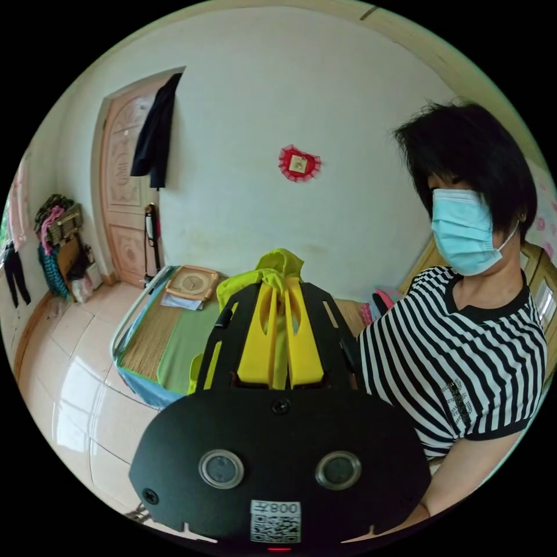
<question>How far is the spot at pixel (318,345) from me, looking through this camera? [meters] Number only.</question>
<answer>0.075</answer>
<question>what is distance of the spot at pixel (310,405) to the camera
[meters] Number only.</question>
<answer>0.047</answer>
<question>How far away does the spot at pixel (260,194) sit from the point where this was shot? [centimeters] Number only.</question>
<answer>111.5</answer>
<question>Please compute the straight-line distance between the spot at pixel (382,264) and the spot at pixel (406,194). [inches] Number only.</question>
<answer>29.0</answer>
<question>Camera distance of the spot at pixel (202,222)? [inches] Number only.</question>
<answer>48.7</answer>
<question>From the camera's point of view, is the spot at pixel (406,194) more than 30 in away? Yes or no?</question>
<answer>Yes</answer>
